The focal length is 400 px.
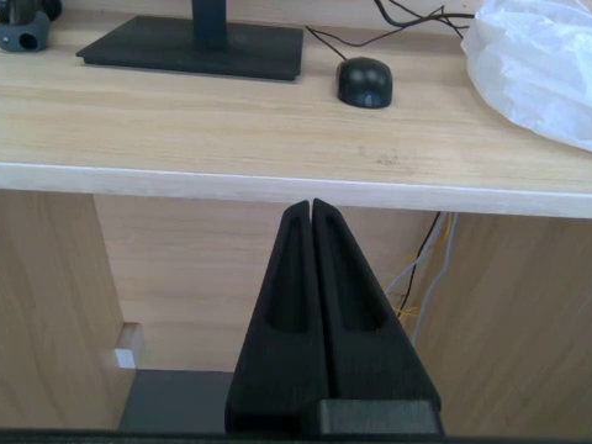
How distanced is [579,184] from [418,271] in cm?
67.5

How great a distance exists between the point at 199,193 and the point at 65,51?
0.968 feet

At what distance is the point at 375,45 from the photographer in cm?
53.2

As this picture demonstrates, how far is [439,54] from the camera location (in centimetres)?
52.0

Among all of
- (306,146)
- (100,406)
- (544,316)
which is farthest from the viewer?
(100,406)

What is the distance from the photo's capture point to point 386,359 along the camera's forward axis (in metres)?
0.070

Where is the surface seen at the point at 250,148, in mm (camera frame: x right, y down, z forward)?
(-33, -50, 277)

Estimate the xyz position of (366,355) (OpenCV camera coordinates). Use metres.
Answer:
(0.012, 0.024, 0.071)

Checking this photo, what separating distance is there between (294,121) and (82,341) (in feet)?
2.230

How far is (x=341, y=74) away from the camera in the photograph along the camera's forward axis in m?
0.373

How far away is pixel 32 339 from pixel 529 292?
0.749 m

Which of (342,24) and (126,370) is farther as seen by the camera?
(126,370)

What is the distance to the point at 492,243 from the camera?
696 millimetres

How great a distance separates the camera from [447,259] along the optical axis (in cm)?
82.5

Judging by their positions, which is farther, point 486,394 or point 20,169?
point 486,394

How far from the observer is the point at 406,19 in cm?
60.8

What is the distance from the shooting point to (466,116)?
0.364 m

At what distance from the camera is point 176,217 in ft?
2.660

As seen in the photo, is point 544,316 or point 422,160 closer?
point 422,160

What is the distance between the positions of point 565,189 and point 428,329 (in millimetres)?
712

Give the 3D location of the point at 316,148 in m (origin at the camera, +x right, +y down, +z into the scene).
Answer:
(0.012, -0.052, 0.286)

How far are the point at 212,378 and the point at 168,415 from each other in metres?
0.147

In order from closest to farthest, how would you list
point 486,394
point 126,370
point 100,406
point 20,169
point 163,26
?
point 20,169
point 163,26
point 486,394
point 100,406
point 126,370
